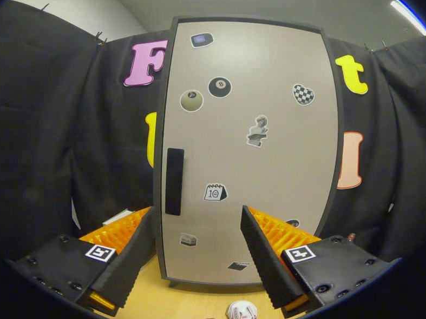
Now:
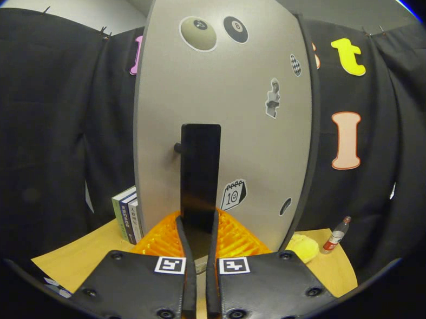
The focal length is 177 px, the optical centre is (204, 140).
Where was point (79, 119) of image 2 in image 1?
[67, 130]
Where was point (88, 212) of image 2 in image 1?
[75, 229]
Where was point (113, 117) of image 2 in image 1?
[103, 131]
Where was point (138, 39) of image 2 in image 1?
[133, 51]
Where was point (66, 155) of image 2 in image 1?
[53, 168]
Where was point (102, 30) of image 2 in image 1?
[97, 35]
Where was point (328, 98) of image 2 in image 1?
hidden
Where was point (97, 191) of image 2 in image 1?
[84, 206]
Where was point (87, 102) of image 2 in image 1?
[76, 114]
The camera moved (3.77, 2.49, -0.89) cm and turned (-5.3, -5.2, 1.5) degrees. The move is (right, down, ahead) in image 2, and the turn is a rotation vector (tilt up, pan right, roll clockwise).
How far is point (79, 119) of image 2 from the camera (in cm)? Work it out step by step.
Same point in image 1: (67, 130)
Lens distortion: too large to triangulate
Depth: about 83.4 cm
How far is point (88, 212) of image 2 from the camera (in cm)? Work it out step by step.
Same point in image 1: (75, 229)
Lens distortion: too large to triangulate
Depth: about 81.5 cm
